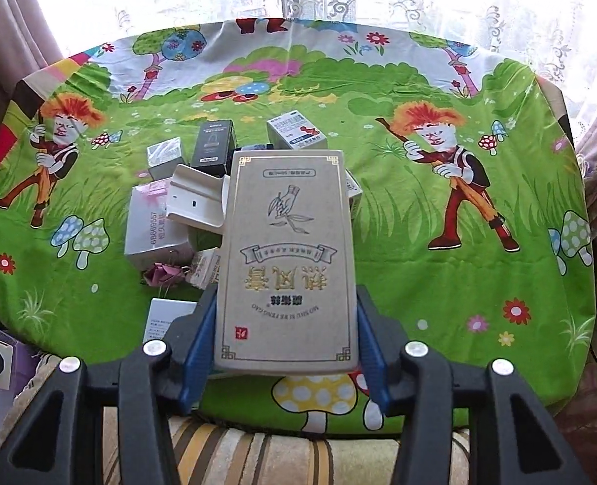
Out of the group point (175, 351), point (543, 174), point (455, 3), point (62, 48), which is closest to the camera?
point (175, 351)

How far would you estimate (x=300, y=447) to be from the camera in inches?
7.12

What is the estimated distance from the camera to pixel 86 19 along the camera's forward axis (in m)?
0.452

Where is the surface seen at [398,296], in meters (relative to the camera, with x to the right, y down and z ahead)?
(0.089, 0.049, 0.256)

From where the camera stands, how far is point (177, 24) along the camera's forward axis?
0.520 meters

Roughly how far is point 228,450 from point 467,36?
75.8 cm

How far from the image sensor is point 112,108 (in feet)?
1.431

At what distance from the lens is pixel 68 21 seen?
0.440 metres

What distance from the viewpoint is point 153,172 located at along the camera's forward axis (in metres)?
0.309

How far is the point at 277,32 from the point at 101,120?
0.369 m

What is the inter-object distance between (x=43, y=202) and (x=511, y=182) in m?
0.650

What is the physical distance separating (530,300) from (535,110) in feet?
0.829

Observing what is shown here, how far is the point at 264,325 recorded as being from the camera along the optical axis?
0.102 metres

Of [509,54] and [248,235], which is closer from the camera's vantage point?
[248,235]

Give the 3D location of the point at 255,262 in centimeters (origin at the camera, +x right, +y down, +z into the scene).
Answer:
(-1.6, 0.7, 11.2)

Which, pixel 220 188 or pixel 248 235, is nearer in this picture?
pixel 248 235

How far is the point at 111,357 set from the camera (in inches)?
8.92

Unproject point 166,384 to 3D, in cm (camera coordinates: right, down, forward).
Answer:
(-3.4, 3.8, 6.8)

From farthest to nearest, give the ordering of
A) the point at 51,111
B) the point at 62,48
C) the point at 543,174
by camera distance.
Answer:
the point at 62,48 > the point at 51,111 > the point at 543,174

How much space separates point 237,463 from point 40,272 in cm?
30.8

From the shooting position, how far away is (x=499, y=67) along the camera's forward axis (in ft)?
1.170

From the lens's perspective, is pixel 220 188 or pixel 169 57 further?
pixel 169 57

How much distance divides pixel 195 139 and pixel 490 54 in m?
0.518
